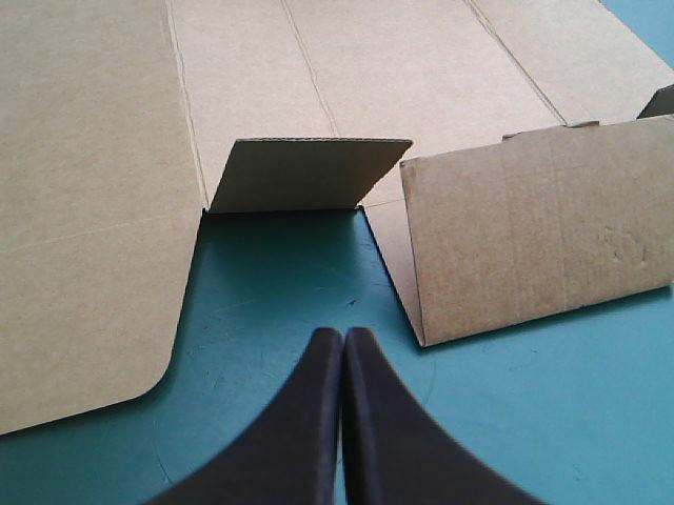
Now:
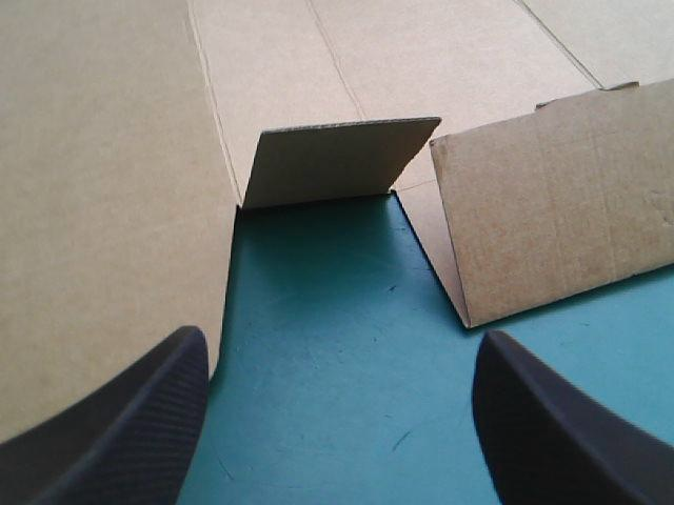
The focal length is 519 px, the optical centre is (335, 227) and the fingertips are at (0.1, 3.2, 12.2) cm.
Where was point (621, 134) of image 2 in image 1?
[581, 170]
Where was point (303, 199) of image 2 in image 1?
[271, 208]
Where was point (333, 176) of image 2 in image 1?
[302, 188]
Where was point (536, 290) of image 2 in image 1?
[490, 315]
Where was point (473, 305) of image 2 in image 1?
[429, 325]
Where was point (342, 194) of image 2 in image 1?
[310, 206]
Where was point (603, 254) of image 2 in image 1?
[556, 284]
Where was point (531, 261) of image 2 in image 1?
[488, 286]
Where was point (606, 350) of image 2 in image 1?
[551, 378]
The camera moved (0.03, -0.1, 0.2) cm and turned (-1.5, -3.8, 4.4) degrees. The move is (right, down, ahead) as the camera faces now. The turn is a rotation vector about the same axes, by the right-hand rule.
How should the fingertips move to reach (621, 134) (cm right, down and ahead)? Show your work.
In image 1: (581, 170)
Lens distortion: small
With the camera's turn undone = (581, 170) rotated by (1.5, 3.8, -4.4) degrees = (620, 133)
Shift in x = 620 − 621 = -1 px, too small to triangulate
Estimated depth ≈ 27.3 cm
Right of the camera = (x − centre x) × depth ÷ focal length = (621 − 335) × 27.3 ÷ 519 = 15.0 cm
Down from the camera = (y − centre y) × depth ÷ focal length = (134 − 227) × 27.3 ÷ 519 = -4.9 cm
From the fingertips = (right, down, depth) − fingertips = (15.0, -4.9, 27.3) − (0.1, 3.2, 12.2) = (14.9, -8.1, 15.1) cm
If I closed now, would that point be between the fingertips? no
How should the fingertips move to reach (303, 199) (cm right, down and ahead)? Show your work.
In image 1: (271, 208)
Lens distortion: small
With the camera's turn undone = (271, 208) rotated by (1.5, 3.8, -4.4) degrees = (304, 198)
Shift in x = 304 − 303 = 1 px, too small to triangulate
Estimated depth ≈ 31.8 cm
Right of the camera = (x − centre x) × depth ÷ focal length = (303 − 335) × 31.8 ÷ 519 = -2.0 cm
Down from the camera = (y − centre y) × depth ÷ focal length = (199 − 227) × 31.8 ÷ 519 = -1.7 cm
From the fingertips = (right, down, depth) − fingertips = (-2.0, -1.7, 31.8) − (0.1, 3.2, 12.2) = (-2.1, -4.9, 19.6) cm
If I closed now, would that point be between the fingertips? no
